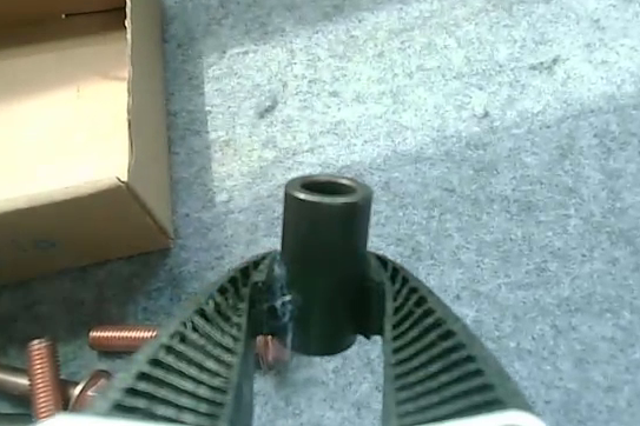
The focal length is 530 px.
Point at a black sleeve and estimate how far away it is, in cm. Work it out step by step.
Position in the image: (325, 234)
Opposite edges: (324, 175), (333, 355)
Span in the image = √((333 − 324)² + (355 − 175)²) = 180 px
Real span ≈ 4.0 cm
Distance = focal length × real span / span in the image = 530 × 4.0 / 180 = 11.8 cm
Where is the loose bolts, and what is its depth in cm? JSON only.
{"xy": [119, 338], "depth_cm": 19.3}
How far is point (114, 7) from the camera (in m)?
0.29
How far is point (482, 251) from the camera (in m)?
0.21
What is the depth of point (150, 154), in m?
0.21
